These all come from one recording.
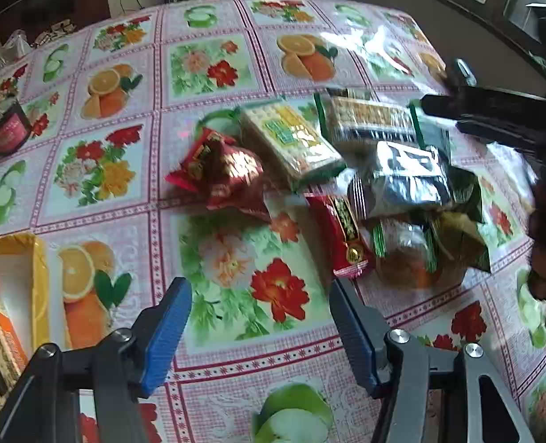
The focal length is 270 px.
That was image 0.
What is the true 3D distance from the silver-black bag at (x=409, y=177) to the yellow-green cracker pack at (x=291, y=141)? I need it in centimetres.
About 9.9 cm

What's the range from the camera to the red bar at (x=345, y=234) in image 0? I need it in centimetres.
About 17.2 cm

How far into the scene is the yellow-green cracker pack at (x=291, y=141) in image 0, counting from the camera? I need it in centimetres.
About 20.5 cm

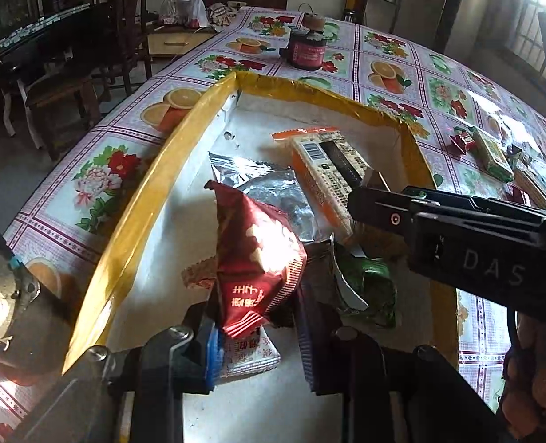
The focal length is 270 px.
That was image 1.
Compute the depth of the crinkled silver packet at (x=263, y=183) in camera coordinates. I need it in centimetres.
About 16.7 cm

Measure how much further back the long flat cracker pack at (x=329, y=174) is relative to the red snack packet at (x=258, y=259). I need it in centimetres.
About 10.4 cm

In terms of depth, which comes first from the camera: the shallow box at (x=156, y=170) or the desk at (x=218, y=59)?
The shallow box

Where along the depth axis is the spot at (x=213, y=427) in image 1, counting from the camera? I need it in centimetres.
About 10.6 cm

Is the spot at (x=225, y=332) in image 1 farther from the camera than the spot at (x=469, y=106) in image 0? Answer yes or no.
No

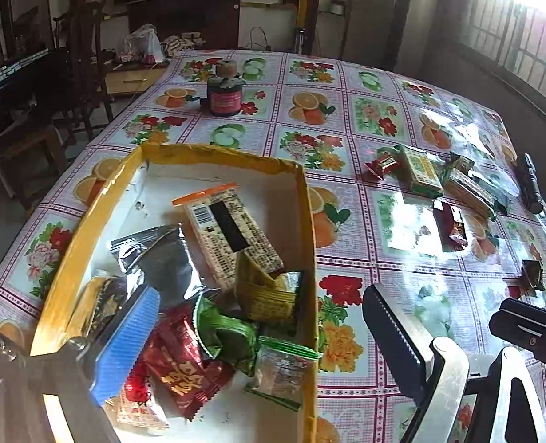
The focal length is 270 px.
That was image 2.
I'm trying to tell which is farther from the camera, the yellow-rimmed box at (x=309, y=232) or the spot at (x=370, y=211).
The spot at (x=370, y=211)

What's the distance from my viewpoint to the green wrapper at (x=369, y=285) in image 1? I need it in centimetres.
About 13.9 cm

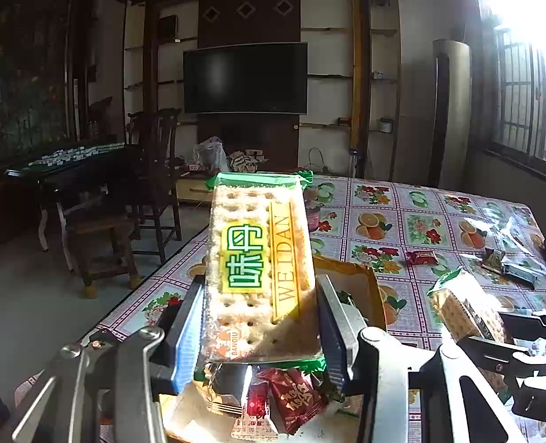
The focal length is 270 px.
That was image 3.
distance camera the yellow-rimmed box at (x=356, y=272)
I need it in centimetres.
About 37.4 cm

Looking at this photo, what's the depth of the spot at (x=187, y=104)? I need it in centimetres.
About 246.2 cm

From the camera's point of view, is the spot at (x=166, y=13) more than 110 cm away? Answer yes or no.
Yes

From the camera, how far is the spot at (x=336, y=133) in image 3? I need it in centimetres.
About 237.7 cm

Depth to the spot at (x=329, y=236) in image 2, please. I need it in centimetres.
About 26.8 cm

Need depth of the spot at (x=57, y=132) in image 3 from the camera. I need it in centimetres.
About 222.5 cm

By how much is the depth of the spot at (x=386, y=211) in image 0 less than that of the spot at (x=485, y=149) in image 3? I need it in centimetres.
141.9 cm

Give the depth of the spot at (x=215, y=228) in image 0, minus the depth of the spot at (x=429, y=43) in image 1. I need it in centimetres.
-135.0 cm

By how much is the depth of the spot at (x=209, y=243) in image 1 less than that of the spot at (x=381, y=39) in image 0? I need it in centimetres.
15.3 cm

